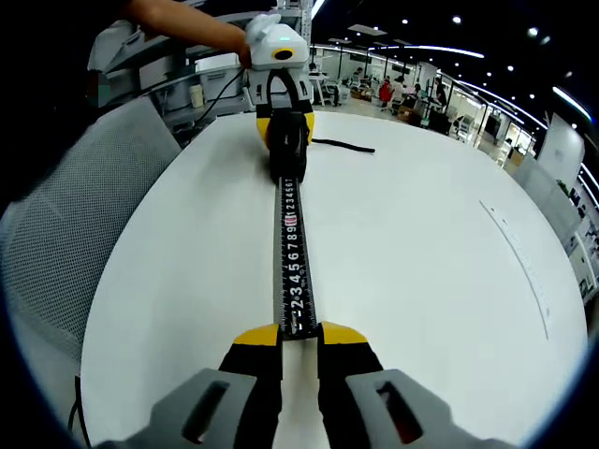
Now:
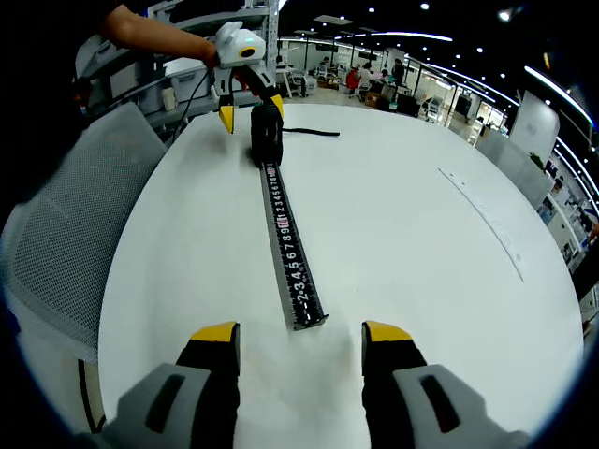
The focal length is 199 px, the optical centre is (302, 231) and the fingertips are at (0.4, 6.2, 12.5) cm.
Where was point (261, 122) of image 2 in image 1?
[281, 128]
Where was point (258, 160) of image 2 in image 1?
[275, 171]
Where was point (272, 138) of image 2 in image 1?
[294, 148]
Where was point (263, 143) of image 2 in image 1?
[282, 152]
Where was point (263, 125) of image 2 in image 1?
[283, 132]
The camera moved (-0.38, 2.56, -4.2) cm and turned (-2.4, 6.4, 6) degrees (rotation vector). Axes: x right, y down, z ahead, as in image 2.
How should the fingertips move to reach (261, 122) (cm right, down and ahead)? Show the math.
In image 1: (281, 128)
Lens distortion: too large to triangulate
Estimated depth ≈ 24.3 cm
Right of the camera ≈ -5.8 cm
Down from the camera ≈ -15.4 cm
Offset = (right, down, depth) - fingertips = (-5.8, -15.4, 24.3) - (0.4, 6.2, 12.5) = (-6.2, -21.6, 11.8) cm
Would the fingertips close on that exact spot? no
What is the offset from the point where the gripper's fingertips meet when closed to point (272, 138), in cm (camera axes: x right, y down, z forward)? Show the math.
In image 1: (294, 148)
Lens distortion: too large to triangulate
Estimated depth ≈ 25.4 cm
Right of the camera ≈ -4.2 cm
Down from the camera ≈ -13.0 cm
Offset = (right, down, depth) - fingertips = (-4.2, -13.0, 25.4) - (0.4, 6.2, 12.5) = (-4.6, -19.2, 12.9) cm
Would the fingertips close on that exact spot? no
